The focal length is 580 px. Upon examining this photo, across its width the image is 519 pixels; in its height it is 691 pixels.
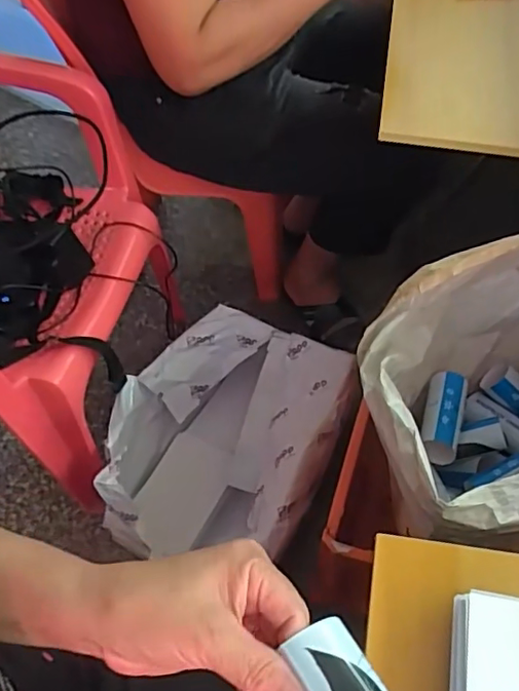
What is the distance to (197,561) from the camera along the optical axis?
0.951ft

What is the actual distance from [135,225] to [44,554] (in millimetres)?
737

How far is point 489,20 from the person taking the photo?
0.982m

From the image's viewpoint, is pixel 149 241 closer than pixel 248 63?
No

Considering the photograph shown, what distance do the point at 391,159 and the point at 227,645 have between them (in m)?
0.837

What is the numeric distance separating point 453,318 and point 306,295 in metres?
0.497

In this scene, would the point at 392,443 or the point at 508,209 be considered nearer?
the point at 392,443

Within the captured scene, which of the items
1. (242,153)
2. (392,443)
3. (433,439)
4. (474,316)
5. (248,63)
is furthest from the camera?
(242,153)

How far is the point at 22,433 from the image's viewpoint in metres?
0.817

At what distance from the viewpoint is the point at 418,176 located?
954mm

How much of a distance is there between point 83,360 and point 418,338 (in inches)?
18.13

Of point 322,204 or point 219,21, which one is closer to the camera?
point 219,21

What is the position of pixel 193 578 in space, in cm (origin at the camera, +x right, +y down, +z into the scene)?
(-3.1, 11.5, 28.0)

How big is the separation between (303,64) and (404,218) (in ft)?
1.058

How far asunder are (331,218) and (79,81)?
1.437 ft

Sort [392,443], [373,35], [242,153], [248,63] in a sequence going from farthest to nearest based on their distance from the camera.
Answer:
1. [373,35]
2. [242,153]
3. [248,63]
4. [392,443]

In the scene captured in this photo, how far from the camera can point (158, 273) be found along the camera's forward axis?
113.9cm

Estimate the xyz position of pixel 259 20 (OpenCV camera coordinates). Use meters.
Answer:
(0.008, -0.429, 0.829)

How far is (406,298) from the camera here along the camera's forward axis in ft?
2.065

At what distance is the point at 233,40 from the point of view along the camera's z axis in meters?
0.821

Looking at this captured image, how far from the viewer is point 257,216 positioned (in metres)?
1.167

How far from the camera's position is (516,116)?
90.6 centimetres

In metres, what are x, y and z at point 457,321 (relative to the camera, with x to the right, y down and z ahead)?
(0.270, -0.030, 0.756)
